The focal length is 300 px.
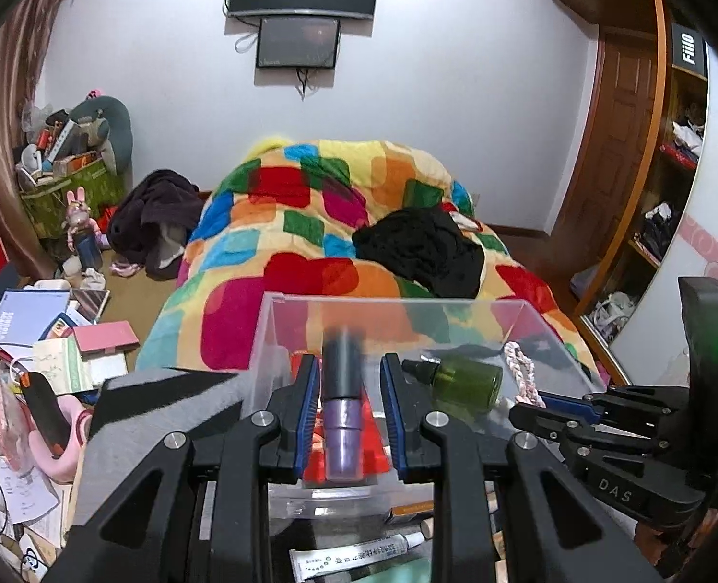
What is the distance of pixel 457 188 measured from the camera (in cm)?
93.1

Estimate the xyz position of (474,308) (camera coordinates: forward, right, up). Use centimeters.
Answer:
(26.5, 11.0, -1.7)

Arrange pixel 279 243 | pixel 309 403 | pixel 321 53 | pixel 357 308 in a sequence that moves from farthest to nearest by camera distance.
pixel 321 53, pixel 279 243, pixel 357 308, pixel 309 403

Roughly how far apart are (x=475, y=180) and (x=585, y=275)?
0.977 metres

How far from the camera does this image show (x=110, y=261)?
0.726 m

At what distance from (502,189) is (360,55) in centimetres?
133.9

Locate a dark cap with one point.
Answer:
(342, 371)

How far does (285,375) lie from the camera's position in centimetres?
24.1

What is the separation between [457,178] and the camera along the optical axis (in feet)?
5.799

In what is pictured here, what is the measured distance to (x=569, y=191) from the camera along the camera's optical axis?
1791mm

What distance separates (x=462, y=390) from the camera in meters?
0.221

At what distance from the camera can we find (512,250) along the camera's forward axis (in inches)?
75.63

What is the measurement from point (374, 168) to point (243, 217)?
1.284 feet

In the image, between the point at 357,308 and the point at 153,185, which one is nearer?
the point at 357,308

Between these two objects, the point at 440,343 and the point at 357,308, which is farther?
the point at 440,343

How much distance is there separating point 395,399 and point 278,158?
784mm

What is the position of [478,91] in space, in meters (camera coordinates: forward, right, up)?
(1.377, 0.735, 1.204)

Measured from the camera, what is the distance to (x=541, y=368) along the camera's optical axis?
0.239 meters
